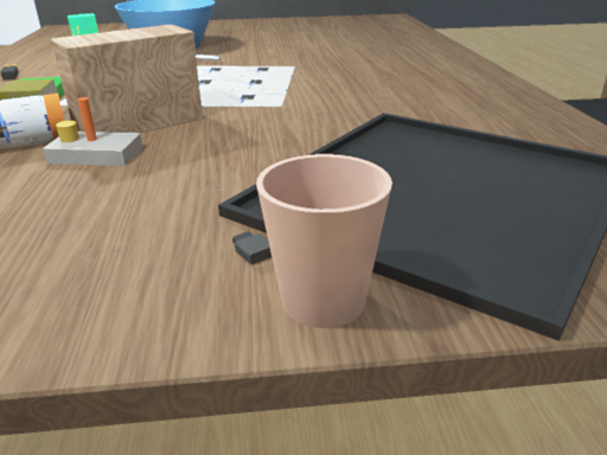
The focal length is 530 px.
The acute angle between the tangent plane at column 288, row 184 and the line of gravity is 8°.
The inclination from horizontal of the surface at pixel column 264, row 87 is 0°.
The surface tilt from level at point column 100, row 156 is 89°.
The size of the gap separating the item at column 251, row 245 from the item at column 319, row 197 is 1.3 in.
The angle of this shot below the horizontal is 30°.
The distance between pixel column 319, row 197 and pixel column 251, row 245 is 2.8 in.
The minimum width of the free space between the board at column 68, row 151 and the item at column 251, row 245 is 7.6 in.
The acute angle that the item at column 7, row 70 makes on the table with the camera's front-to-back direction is 18°.
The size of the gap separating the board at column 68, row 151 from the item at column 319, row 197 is 10.1 in.
